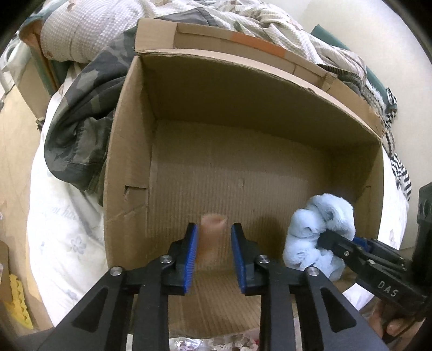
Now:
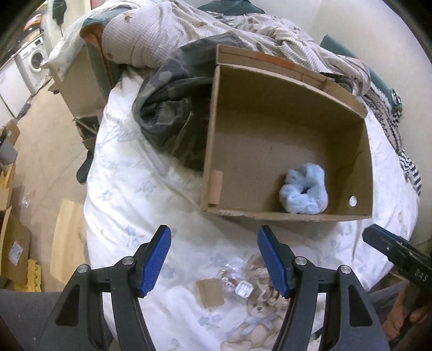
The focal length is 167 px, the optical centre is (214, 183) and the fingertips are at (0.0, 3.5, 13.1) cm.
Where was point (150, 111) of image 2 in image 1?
[70, 136]
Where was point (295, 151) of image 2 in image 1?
[282, 182]
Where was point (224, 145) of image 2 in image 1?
[170, 184]
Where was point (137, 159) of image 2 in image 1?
[65, 204]
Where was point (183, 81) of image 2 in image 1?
[115, 83]
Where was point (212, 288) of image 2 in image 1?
out of view
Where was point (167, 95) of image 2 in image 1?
[91, 108]
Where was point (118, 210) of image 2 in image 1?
[56, 270]
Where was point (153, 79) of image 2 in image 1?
[71, 88]
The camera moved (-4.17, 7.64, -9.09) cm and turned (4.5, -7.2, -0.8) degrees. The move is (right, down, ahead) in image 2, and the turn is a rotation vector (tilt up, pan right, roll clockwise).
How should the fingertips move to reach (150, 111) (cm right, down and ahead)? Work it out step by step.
Same point in image 1: (70, 136)
Lens distortion: too large to triangulate
Depth by eye ≈ 24.7 cm
Right of the camera ≈ -10.8 cm
Down from the camera ≈ -12.1 cm
From the fingertips = (right, down, depth) − fingertips = (-10.8, -12.1, 24.7) − (0.0, 3.5, 13.1) = (-10.8, -15.6, 11.6) cm
Between the fingers? no
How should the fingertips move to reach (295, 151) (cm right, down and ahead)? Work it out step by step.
Same point in image 1: (282, 182)
Lens distortion: too large to triangulate
Depth by eye ≈ 28.0 cm
Right of the camera ≈ 15.2 cm
Down from the camera ≈ -6.1 cm
From the fingertips = (right, down, depth) − fingertips = (15.2, -6.1, 28.0) − (0.0, 3.5, 13.1) = (15.2, -9.6, 14.9) cm
Between the fingers? no
